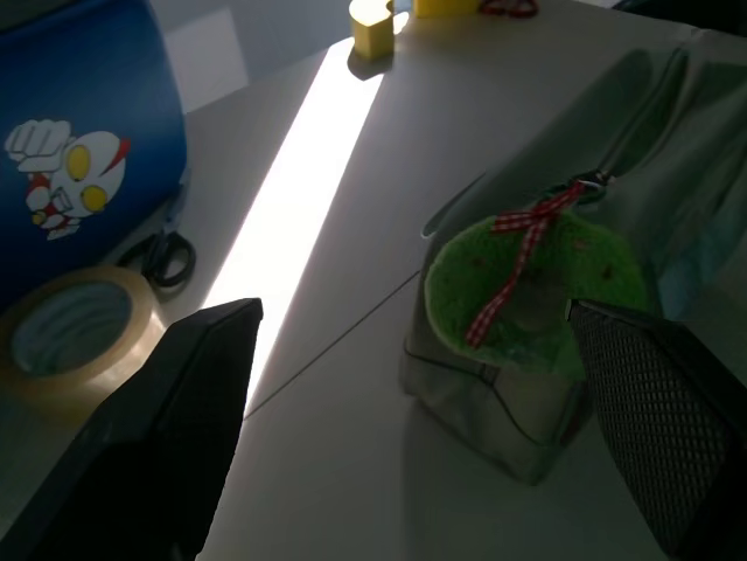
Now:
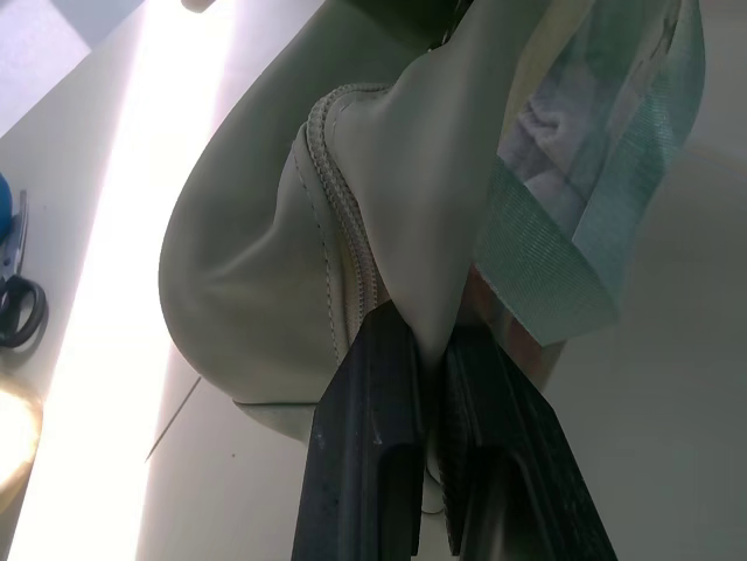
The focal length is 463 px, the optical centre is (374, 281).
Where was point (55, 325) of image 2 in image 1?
[203, 279]
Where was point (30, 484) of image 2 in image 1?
hidden
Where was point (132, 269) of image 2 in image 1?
[275, 257]
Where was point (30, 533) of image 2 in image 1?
hidden
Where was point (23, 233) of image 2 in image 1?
[184, 200]
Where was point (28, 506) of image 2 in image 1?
hidden
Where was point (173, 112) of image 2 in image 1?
[328, 148]
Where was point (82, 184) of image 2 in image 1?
[241, 178]
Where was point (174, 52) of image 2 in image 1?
[336, 101]
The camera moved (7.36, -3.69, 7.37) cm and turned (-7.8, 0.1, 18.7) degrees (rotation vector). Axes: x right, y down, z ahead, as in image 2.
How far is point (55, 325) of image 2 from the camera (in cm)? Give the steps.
In image 1: (203, 279)
Lens distortion: small
Without the rotation = (203, 279) rotated by (7.8, -0.1, -18.7) degrees = (200, 272)
Disparity in x = 200 - 55 = 145 px
Pixels from centre = 200 - 374 = -174 px
Depth = (focal length * move right - pixels from centre * move ahead) / disparity = (463 * 7.36 - (-174) * 7.37) / 145 = (3407.68 - (-1282.38)) / 145 = 4690.06 / 145 = 32.3 cm
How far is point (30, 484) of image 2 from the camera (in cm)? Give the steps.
In image 1: hidden, so can't triangulate
Depth ~ 26.1 cm
